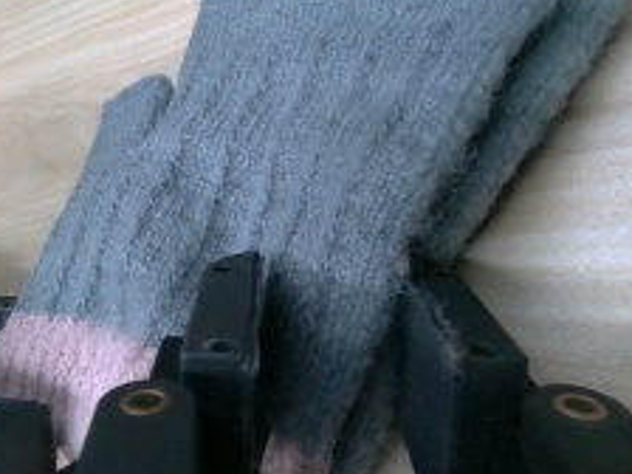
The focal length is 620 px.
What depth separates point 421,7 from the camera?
0.380ft

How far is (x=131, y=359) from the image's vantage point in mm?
102

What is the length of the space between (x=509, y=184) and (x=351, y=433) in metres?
0.051

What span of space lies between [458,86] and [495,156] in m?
0.018

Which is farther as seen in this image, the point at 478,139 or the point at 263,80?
the point at 263,80

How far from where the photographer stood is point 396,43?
0.381 feet

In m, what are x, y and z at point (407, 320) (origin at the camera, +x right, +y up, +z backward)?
(0.012, -0.012, -0.085)

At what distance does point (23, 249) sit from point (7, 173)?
0.039 m

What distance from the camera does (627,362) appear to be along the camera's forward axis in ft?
0.300

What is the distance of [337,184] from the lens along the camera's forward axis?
10.4cm

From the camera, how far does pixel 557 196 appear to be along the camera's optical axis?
10.5 centimetres

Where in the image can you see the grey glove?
(373, 134)

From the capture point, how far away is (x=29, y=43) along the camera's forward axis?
0.776ft

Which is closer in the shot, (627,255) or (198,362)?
(198,362)

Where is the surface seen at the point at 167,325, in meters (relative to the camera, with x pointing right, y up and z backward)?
(-0.025, -0.015, -0.102)

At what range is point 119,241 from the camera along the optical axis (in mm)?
127

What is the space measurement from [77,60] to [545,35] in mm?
163

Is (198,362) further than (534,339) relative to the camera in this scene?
No
